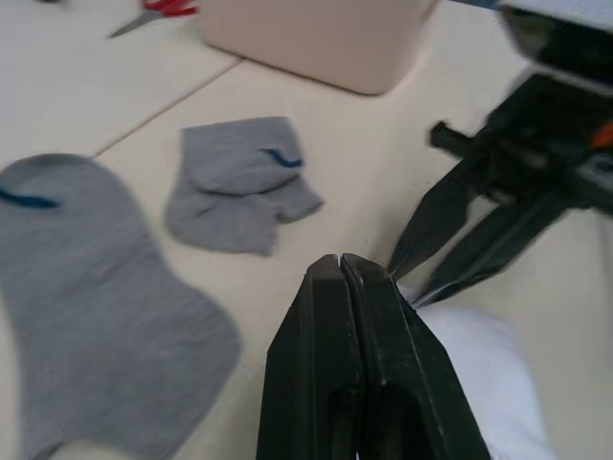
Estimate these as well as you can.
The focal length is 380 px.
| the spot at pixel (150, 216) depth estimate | 235 millimeters |
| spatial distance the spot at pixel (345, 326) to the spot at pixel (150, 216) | 201 millimeters |
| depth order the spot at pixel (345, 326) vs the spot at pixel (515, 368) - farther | the spot at pixel (515, 368) |
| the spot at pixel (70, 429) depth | 150 millimeters |
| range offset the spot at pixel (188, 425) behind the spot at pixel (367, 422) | 96 millimeters |
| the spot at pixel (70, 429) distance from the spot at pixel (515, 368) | 187 millimeters |
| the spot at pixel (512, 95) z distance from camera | 159 millimeters |
